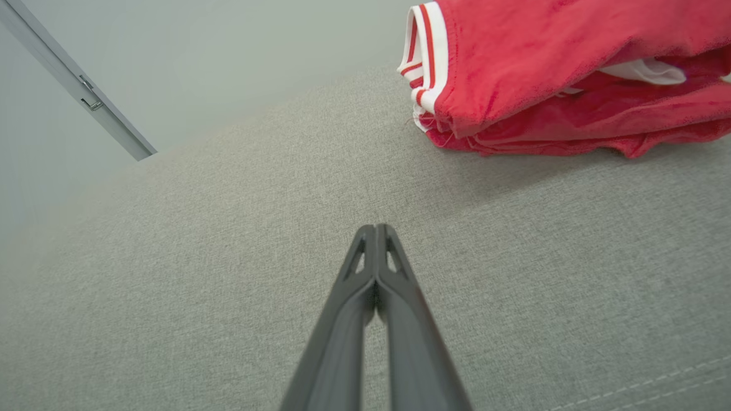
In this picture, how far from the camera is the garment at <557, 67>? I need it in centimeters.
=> 14.7 cm.
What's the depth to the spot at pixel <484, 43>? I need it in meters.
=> 0.173 m.
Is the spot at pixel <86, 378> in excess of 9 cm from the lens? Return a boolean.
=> True
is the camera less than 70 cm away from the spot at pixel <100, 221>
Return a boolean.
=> True
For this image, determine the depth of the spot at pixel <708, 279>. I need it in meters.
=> 0.136 m.
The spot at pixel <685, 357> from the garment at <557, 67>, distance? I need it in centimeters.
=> 14.5 cm.
